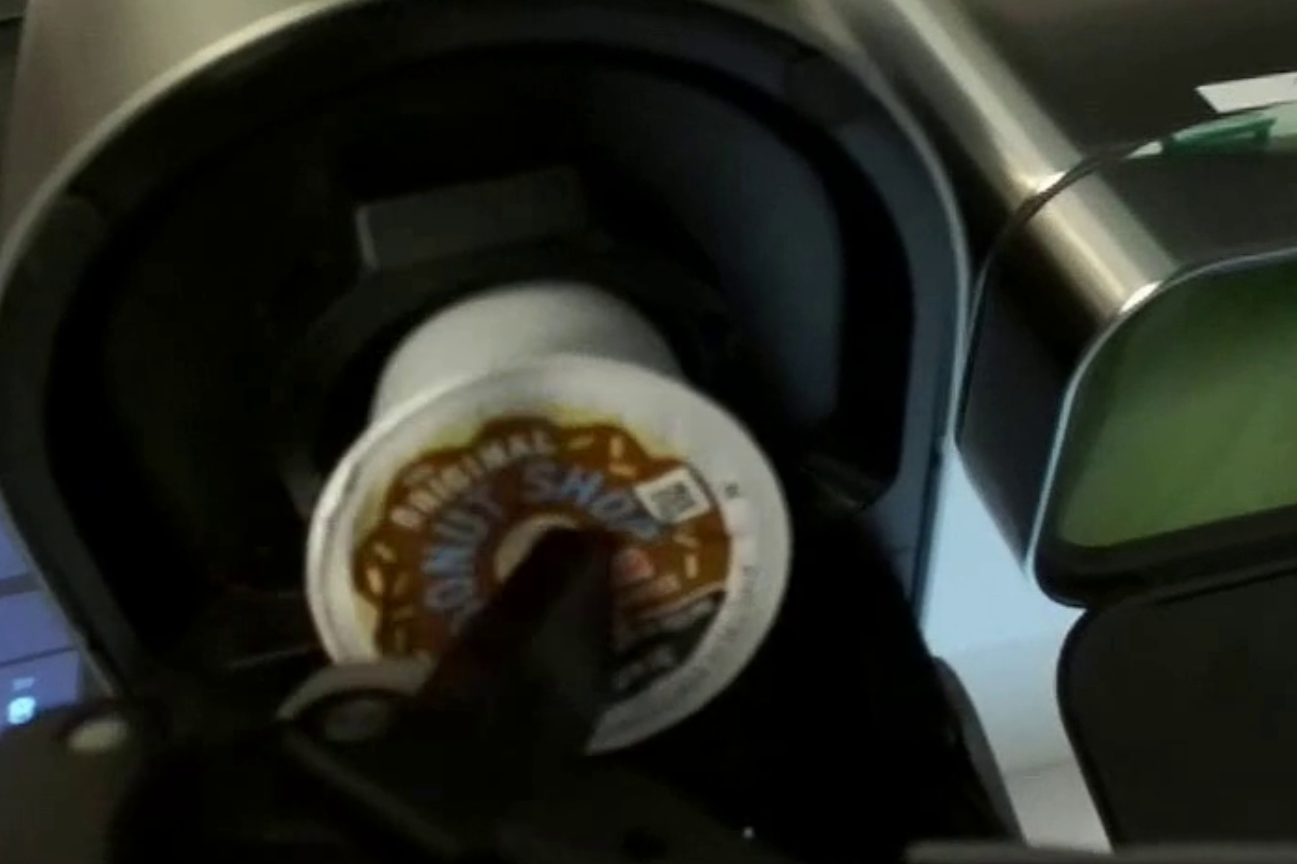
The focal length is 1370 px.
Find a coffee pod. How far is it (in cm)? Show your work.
Pixel: (543, 432)
Endpoints: (360, 437), (785, 586)
Size in the image = √((785 − 360)² + (586 − 437)²) = 450 px
Real size ≈ 5.1 cm
Distance from the camera = focal length × real size / size in the image = 1370 × 5.1 / 450 = 15.5 cm
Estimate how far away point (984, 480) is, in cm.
37.8
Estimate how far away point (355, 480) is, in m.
0.140
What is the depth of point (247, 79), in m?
0.130
